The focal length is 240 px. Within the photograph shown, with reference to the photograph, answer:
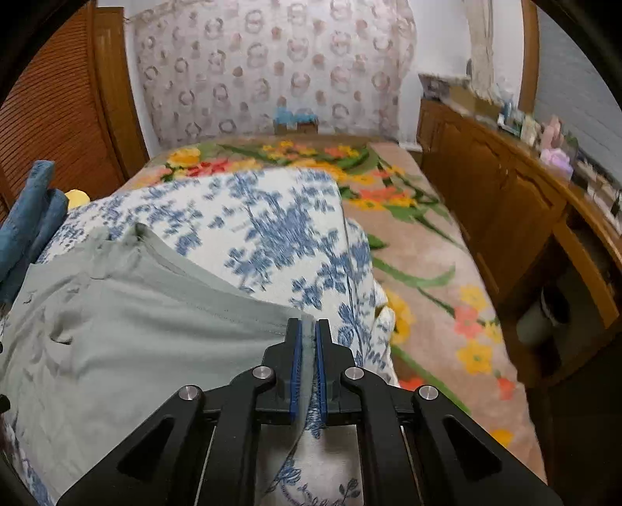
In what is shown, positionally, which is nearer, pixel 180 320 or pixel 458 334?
pixel 180 320

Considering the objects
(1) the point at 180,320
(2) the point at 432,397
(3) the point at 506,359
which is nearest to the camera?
(2) the point at 432,397

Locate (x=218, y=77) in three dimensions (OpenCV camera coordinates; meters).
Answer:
(-0.698, -1.509, 1.412)

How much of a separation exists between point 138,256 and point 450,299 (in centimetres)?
57.6

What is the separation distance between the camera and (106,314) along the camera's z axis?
169mm

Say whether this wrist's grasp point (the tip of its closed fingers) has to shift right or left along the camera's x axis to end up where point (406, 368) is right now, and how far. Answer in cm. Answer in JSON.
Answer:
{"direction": "right", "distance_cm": 17.7}

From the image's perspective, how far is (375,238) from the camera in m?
0.627

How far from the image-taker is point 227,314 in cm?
17.9

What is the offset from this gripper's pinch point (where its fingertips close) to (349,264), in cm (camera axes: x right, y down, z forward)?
(3.6, -3.9, 8.3)

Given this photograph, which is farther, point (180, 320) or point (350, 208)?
point (350, 208)

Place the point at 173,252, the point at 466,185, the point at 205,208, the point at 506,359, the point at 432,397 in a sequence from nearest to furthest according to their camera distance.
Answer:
1. the point at 432,397
2. the point at 173,252
3. the point at 205,208
4. the point at 506,359
5. the point at 466,185

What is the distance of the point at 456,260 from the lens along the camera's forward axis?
0.563 m

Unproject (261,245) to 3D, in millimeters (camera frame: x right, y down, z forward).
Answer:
(-44, -21, 231)

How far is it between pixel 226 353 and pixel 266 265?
86mm

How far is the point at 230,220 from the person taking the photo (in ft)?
0.847

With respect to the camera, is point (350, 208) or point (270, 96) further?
point (270, 96)

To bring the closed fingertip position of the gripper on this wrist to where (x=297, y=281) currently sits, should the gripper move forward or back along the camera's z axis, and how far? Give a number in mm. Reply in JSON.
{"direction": "forward", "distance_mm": 71}

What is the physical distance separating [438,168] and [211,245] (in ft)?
5.646

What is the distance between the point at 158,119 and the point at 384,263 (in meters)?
2.305

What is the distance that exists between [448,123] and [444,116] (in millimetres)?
68

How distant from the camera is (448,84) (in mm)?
1121

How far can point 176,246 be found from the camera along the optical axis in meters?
0.236

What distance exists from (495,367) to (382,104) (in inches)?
74.78

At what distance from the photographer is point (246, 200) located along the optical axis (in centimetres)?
28.3

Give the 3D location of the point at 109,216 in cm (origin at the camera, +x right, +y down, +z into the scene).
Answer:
(-31.8, -8.3, 29.5)

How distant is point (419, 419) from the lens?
6.3 centimetres

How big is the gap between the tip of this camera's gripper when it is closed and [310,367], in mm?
31
